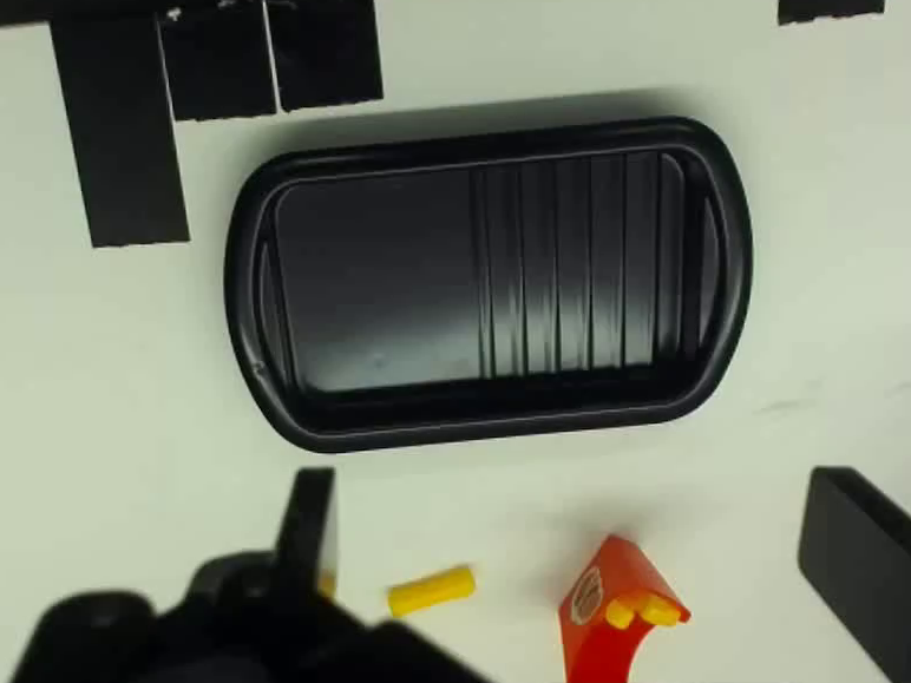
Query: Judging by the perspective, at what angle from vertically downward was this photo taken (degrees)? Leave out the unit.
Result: 19
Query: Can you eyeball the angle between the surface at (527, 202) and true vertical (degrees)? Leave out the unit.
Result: 89
